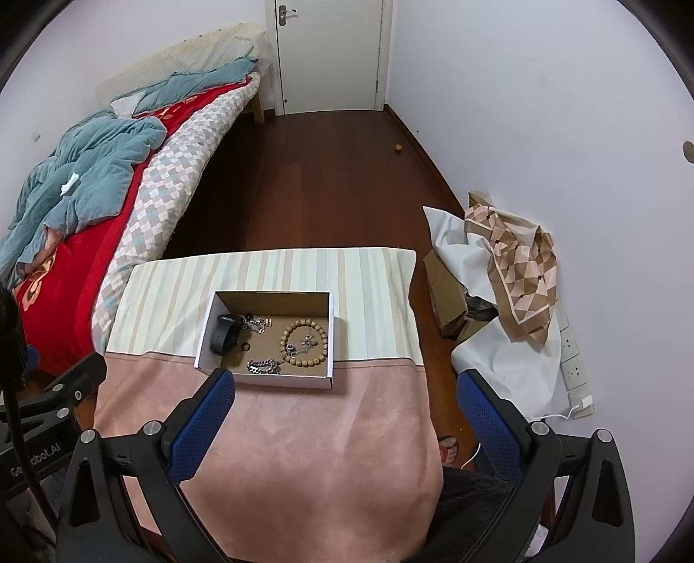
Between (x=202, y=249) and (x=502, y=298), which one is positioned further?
(x=202, y=249)

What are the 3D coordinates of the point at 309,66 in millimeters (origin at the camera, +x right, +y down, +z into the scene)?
(-280, -1799, 1521)

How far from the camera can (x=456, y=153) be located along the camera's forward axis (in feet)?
3.530

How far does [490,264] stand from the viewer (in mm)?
778

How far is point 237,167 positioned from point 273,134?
0.485 meters

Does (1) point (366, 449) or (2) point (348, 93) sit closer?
(1) point (366, 449)

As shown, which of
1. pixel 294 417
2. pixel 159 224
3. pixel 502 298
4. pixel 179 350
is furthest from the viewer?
pixel 502 298

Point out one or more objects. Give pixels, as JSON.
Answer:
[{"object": "door", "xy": [329, 52]}]

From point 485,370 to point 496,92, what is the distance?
38.16 inches

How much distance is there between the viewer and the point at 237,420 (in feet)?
1.093

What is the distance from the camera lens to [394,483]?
29.2 cm

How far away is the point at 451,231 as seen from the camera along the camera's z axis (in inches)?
33.69

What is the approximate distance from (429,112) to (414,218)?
2.336 ft

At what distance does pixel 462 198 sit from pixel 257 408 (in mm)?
1196

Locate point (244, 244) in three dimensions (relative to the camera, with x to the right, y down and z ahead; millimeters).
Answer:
(-434, -216, 1090)

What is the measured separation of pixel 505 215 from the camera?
0.752 metres

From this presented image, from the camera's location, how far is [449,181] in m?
1.214

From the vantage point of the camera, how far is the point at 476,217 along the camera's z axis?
2.662 ft
